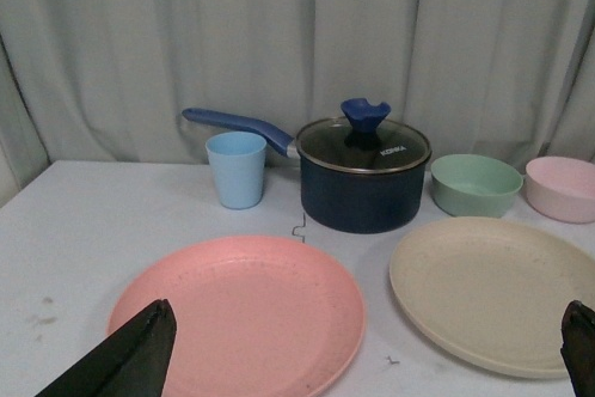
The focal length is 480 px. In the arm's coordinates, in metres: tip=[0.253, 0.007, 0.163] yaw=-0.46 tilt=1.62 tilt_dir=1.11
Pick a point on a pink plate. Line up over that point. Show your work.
Pink plate: pixel (269, 310)
Where the gripper would land: below the image
Offset right in the image ≈ -0.045 m
Offset up in the image ≈ 0.284 m
Image right, in the arm's axes = (cos(yaw), sin(yaw)) = (cos(-0.46), sin(-0.46)) = (0.896, -0.444)
Image up, in the arm's axes = (-sin(yaw), cos(yaw)) = (0.444, 0.896)
Move = offset right * image right + offset up * image up = -0.045 * (0.896, -0.444) + 0.284 * (0.444, 0.896) = (0.086, 0.274) m
New position = tip + move = (0.253, 0.007) + (0.086, 0.274) = (0.339, 0.281) m
Distance to move = sqrt(0.086^2 + 0.274^2) = 0.287 m
Lined up already (within 0.02 m)? 0.287 >= 0.02, so no
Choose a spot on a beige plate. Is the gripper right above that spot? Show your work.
Beige plate: pixel (486, 286)
Where the gripper would land: below the image
Offset right in the image ≈ 0.178 m
Offset up in the image ≈ 0.318 m
Image right, in the arm's axes = (cos(yaw), sin(yaw)) = (cos(-0.46), sin(-0.46)) = (0.896, -0.444)
Image up, in the arm's axes = (-sin(yaw), cos(yaw)) = (0.444, 0.896)
Move = offset right * image right + offset up * image up = 0.178 * (0.896, -0.444) + 0.318 * (0.444, 0.896) = (0.301, 0.206) m
New position = tip + move = (0.253, 0.007) + (0.301, 0.206) = (0.554, 0.213) m
Distance to move = sqrt(0.301^2 + 0.206^2) = 0.365 m
Lined up (within 0.02 m)? 0.365 >= 0.02, so no
